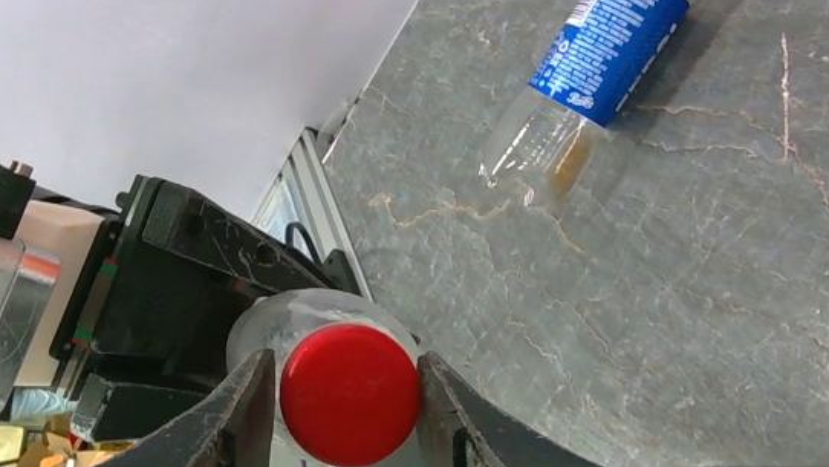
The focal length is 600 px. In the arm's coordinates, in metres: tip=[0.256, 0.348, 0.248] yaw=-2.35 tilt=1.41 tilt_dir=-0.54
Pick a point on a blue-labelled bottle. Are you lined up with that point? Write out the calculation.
Blue-labelled bottle: pixel (611, 37)
Where the gripper would land if it went straight down: (760, 439)
Gap right in the image ≈ 0.002 m
Gap up in the image ≈ 0.211 m
Image right, in the arm's axes = (cos(yaw), sin(yaw)) = (cos(-2.35), sin(-2.35)) = (-0.703, -0.711)
Image up, in the arm's axes = (-sin(yaw), cos(yaw)) = (0.711, -0.703)
Move = gap right · image right + gap up · image up = 0.002 · (-0.703, -0.711) + 0.211 · (0.711, -0.703) = (0.149, -0.150) m
Goal = tip + move = (0.256, 0.348) + (0.149, -0.150) = (0.405, 0.198) m
Length of the move = √(0.149² + (-0.150)²) = 0.211 m
Lined up (within 0.02 m)? 0.211 ≥ 0.02, so no
